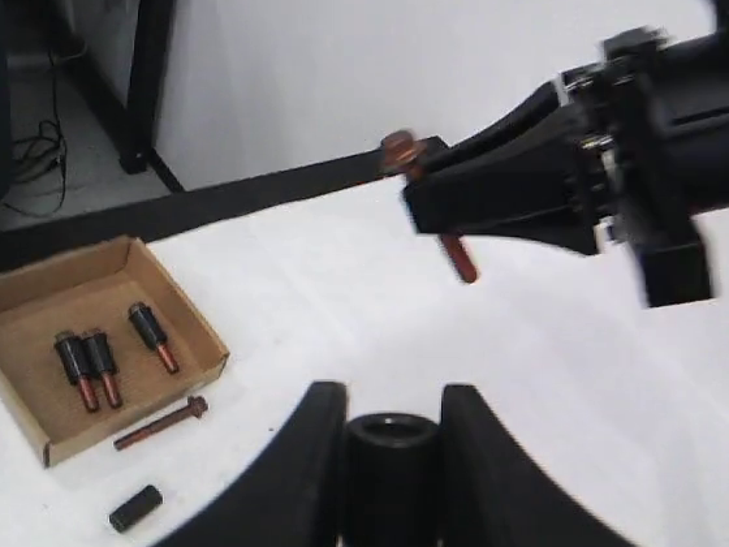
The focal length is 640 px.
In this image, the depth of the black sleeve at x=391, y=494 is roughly 10.4 cm.
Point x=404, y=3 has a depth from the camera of 94.0 cm.
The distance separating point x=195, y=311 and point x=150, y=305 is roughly 5.9 cm.
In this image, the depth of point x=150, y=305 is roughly 60.0 cm.
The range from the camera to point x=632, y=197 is 21.1 cm.
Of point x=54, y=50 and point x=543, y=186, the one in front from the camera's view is point x=543, y=186.
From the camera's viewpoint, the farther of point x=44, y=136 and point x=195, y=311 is point x=44, y=136.
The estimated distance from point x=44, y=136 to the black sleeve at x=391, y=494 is 182.9 cm.
